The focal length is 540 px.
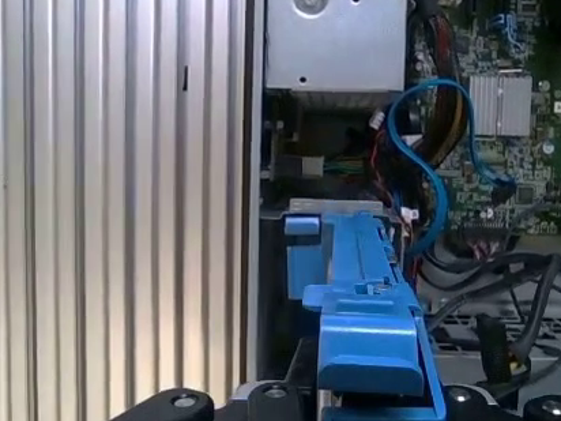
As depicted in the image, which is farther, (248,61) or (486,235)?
(486,235)

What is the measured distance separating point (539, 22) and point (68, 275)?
0.401m

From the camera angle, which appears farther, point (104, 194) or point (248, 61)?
point (104, 194)

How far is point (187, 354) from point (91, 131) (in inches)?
7.49

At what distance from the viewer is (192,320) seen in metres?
0.433

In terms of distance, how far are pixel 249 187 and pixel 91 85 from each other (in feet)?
0.761

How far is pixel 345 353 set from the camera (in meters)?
0.106

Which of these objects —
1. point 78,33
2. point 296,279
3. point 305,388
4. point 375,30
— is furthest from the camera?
point 78,33

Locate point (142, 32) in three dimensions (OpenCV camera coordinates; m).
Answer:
(-0.105, -0.136, 0.413)

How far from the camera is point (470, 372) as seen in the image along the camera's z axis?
313mm

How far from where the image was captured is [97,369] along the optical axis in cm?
44.4

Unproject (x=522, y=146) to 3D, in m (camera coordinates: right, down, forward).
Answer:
(0.173, -0.046, 0.372)

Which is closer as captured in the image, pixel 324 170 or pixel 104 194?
pixel 324 170

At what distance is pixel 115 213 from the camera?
1.401 feet

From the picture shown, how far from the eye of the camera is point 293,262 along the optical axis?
0.258m

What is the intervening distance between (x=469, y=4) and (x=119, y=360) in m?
0.377

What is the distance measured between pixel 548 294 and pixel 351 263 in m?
0.106

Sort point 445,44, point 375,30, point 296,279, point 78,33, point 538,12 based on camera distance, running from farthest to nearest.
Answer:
point 78,33
point 538,12
point 445,44
point 296,279
point 375,30

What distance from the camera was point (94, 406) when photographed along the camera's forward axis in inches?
17.61

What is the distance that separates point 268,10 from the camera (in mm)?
238

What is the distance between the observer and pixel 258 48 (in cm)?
23.9

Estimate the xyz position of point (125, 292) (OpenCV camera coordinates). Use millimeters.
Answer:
(-121, 64, 435)

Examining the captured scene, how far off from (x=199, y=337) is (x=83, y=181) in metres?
0.152
